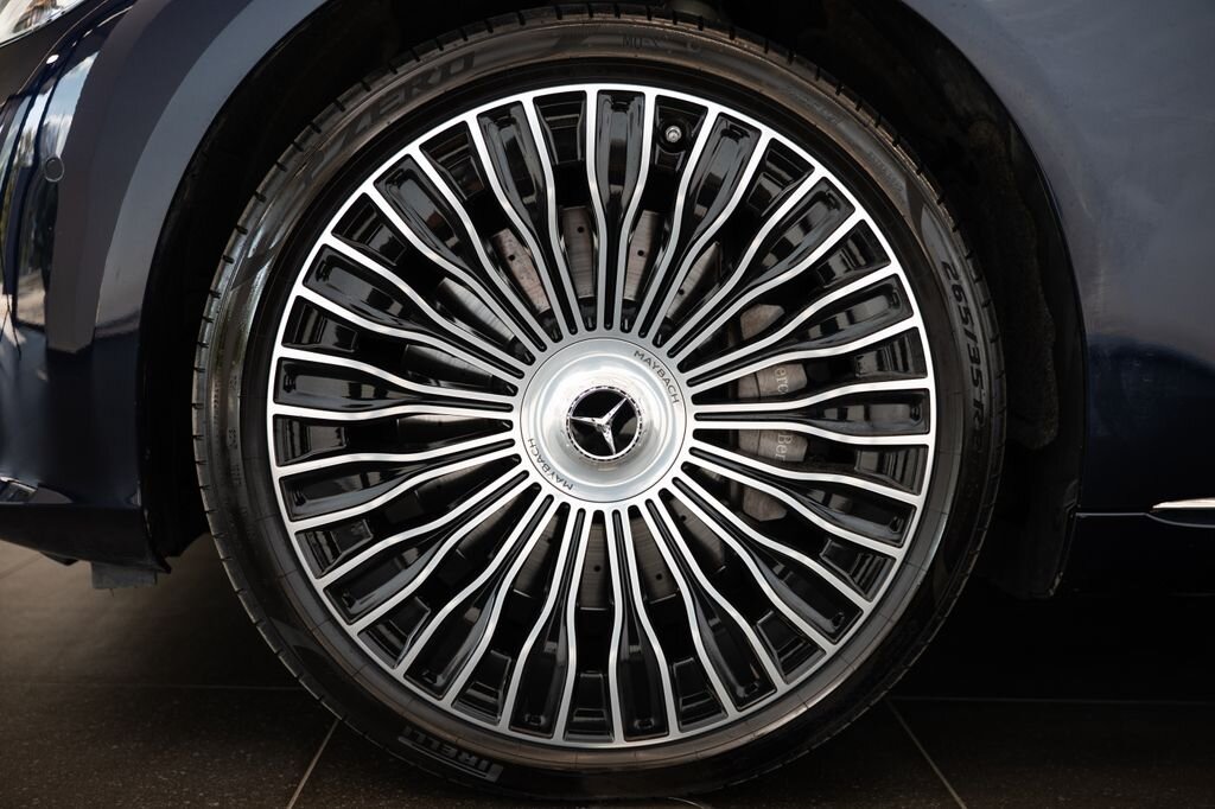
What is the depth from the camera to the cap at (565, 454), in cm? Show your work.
Edge pixels: (519, 415), (688, 415)
Physical span parallel to the image plane: about 14.7 cm
Span in the image = 688 - 519 = 169 px
Focal length: about 1110 px
Depth = focal length * physical span / span in the image = 1110 * 14.7 / 169 = 96.6 cm
